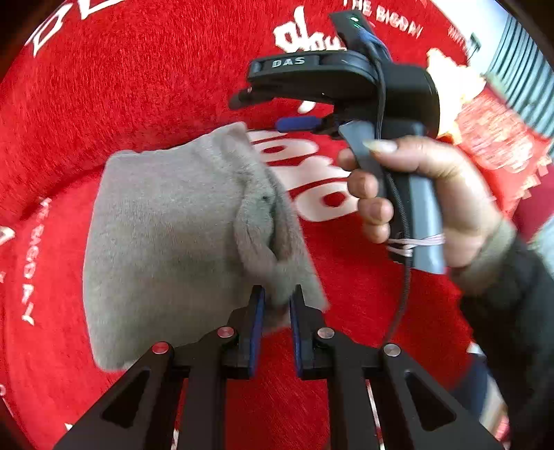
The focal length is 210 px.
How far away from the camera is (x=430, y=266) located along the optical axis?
4.60 inches

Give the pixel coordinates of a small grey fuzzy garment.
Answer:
(166, 228)

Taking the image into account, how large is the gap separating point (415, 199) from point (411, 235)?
0.078ft

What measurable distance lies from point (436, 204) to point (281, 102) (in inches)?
11.05

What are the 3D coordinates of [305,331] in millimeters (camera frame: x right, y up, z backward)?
(11, -40, -84)

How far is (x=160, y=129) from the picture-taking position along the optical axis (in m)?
0.241

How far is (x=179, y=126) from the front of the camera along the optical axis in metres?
0.252

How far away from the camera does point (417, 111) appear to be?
0.306 ft

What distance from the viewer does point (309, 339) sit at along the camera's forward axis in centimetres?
7.9

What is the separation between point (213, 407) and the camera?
44mm

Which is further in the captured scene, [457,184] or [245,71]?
[245,71]

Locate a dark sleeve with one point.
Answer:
(512, 329)

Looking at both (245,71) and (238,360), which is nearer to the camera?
(238,360)

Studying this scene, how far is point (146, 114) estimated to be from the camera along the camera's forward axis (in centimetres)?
21.2

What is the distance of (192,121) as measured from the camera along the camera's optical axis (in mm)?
256

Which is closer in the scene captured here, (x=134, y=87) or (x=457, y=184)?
(x=457, y=184)

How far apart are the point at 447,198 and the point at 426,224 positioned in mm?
23

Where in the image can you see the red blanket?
[103, 89]

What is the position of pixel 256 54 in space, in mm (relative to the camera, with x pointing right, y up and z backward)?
(-32, 260, -222)
